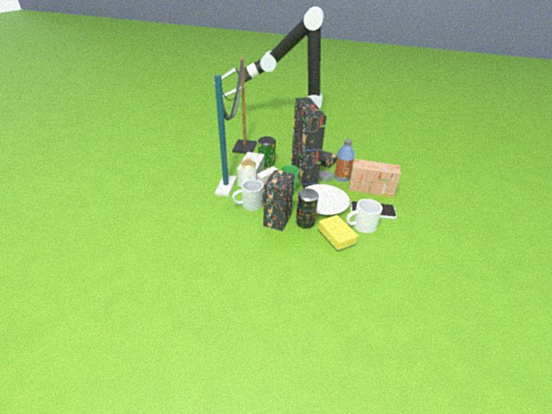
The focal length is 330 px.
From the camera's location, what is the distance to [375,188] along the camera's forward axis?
1.219 meters

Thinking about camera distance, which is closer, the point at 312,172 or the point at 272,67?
the point at 312,172

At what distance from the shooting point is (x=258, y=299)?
848mm

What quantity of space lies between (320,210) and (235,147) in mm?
550

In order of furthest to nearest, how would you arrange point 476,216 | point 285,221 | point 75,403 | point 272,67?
1. point 272,67
2. point 476,216
3. point 285,221
4. point 75,403

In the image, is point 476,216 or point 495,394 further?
point 476,216

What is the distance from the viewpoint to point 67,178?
125.9 centimetres

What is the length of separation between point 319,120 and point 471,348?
764 millimetres

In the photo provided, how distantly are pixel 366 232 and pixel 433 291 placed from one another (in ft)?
0.868

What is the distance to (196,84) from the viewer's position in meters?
2.173

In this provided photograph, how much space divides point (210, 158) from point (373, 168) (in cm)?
67.6

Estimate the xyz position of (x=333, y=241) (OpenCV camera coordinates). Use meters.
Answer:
(0.175, 0.106, 0.996)

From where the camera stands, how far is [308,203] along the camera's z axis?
1002 mm

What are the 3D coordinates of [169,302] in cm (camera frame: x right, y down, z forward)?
(-27.2, 24.3, 83.3)

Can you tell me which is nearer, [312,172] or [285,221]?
[285,221]

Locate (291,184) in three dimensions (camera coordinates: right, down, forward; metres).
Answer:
(0.050, -0.071, 1.022)

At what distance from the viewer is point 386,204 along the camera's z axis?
117.3 centimetres

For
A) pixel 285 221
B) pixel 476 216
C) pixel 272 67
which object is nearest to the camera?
pixel 285 221

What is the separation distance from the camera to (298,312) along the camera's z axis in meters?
0.821

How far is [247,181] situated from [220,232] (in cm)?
20.7

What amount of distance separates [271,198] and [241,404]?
543mm

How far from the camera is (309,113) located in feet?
3.615

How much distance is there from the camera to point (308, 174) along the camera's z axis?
1.215 metres
